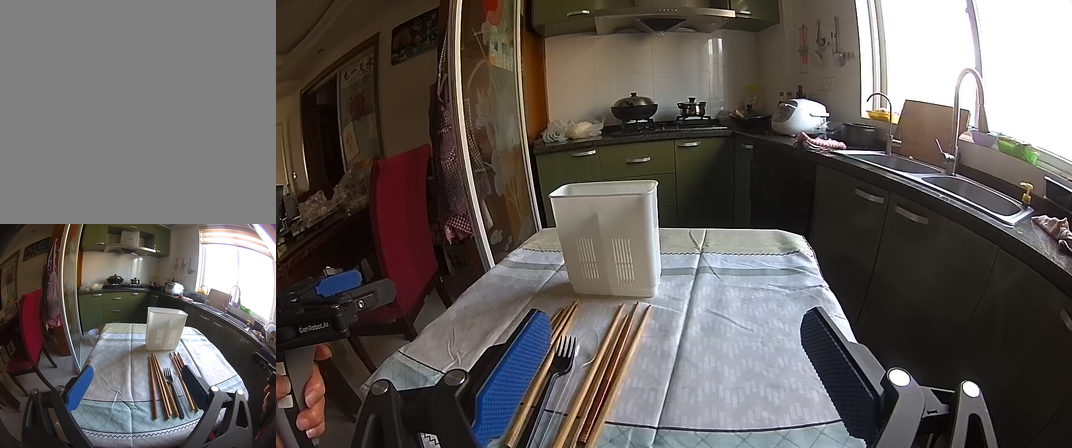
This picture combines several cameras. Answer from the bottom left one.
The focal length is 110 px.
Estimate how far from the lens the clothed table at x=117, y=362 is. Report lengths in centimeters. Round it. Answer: It's roughly 35 cm from the lens.
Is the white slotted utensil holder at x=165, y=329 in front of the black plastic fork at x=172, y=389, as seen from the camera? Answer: No
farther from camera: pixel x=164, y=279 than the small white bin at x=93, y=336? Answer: Yes
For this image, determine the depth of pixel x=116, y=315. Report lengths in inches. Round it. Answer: Estimated at 74 in.
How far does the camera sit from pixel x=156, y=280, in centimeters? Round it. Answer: Looks like 227 cm.
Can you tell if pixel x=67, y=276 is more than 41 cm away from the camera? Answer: Yes
